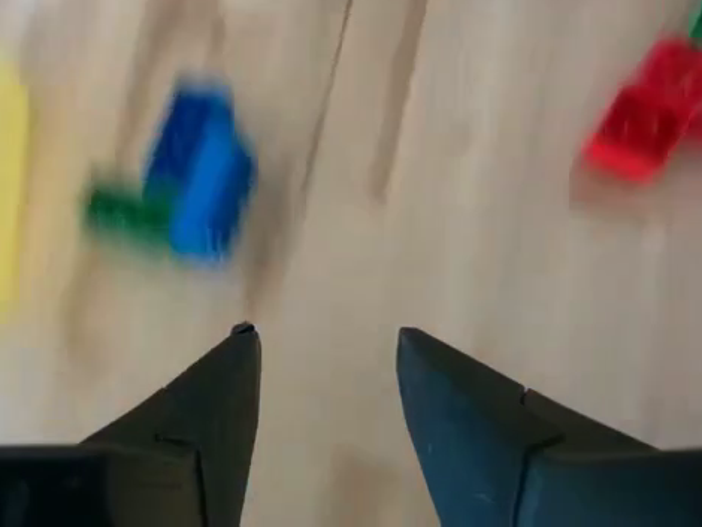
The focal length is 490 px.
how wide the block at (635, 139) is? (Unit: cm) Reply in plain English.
Around 3.1 cm across.
